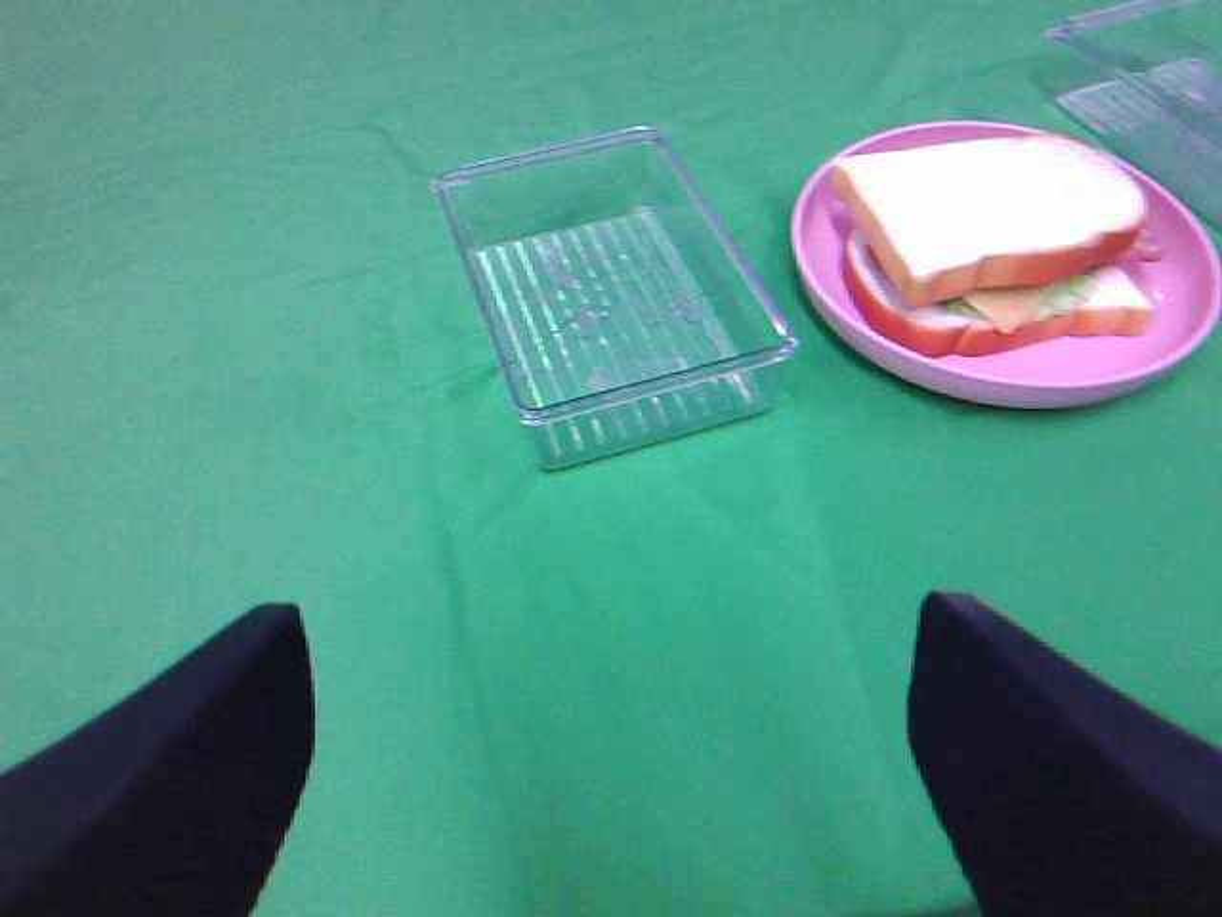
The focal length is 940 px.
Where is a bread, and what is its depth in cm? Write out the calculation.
Position in the image: (961, 218)
Endpoints: (865, 234), (1138, 189)
Size in pixels = sqrt((1138 - 865)^2 + (234 - 189)^2) = 277 px
True size ≈ 13.6 cm
Distance from the camera = focal length * true size / size in pixels = 940 * 13.6 / 277 = 46.2 cm
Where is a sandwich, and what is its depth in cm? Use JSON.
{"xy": [990, 243], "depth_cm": 45.5}
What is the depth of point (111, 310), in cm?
53.0
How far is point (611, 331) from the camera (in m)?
0.503
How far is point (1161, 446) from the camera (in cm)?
44.2
